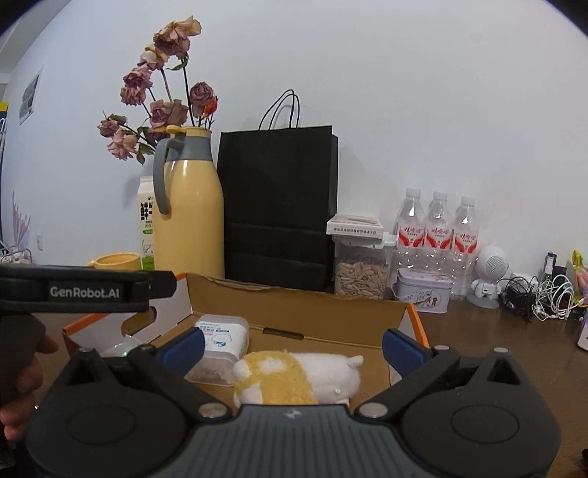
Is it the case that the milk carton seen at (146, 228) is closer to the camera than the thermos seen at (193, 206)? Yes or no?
No

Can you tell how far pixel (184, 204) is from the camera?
16.4 in

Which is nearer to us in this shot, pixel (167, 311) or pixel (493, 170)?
Pixel (167, 311)

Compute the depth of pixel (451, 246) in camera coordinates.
19.7 in

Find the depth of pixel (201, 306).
15.8 in

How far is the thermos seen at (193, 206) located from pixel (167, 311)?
7.0 in

